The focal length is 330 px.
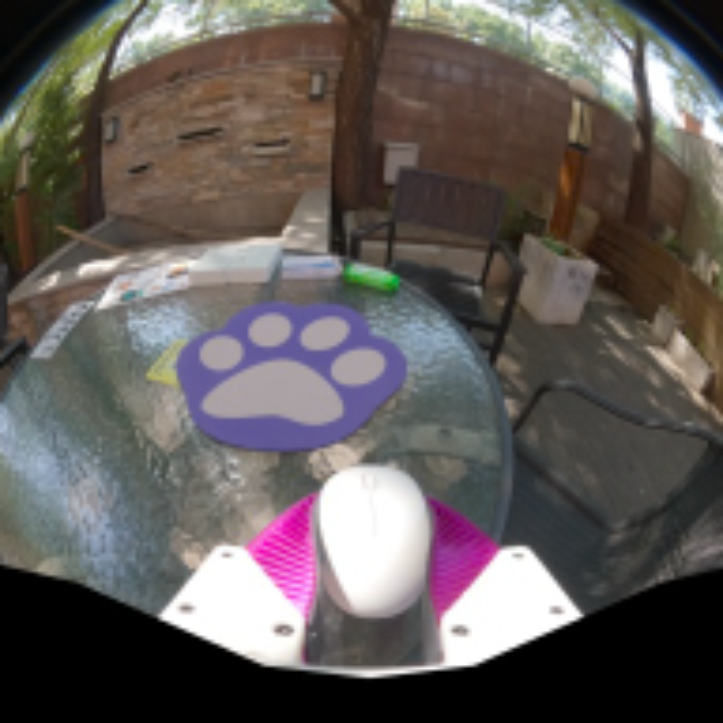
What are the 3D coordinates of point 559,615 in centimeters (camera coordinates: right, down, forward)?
(6.0, 7.6, 6.2)

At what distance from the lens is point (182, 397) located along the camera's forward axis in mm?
323

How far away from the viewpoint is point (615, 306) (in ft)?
8.457

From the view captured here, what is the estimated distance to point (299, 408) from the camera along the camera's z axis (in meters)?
0.323

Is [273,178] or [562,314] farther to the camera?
[273,178]

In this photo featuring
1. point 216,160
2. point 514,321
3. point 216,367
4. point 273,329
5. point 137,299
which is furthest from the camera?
point 216,160

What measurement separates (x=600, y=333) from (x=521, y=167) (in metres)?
2.126

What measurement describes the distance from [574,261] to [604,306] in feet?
4.086

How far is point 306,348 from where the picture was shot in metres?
0.399

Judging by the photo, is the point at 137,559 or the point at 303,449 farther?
the point at 303,449

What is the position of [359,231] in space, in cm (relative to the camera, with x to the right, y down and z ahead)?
(-0.8, -43.7, 104.8)

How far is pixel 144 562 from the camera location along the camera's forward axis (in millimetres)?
179

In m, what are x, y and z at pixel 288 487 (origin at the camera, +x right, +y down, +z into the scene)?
(-0.062, 0.104, 0.256)

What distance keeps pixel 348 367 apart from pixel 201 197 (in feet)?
10.677

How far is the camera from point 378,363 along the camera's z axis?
38.7 centimetres

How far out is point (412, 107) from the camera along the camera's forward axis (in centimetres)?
250.2

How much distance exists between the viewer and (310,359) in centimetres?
38.3

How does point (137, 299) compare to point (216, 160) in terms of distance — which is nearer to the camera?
point (137, 299)

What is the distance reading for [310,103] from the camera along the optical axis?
224.4cm

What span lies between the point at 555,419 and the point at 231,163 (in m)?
3.271

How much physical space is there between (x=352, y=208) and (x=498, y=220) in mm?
1924

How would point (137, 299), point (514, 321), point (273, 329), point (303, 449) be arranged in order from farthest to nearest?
point (514, 321) → point (137, 299) → point (273, 329) → point (303, 449)

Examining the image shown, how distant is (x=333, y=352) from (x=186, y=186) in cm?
328.7
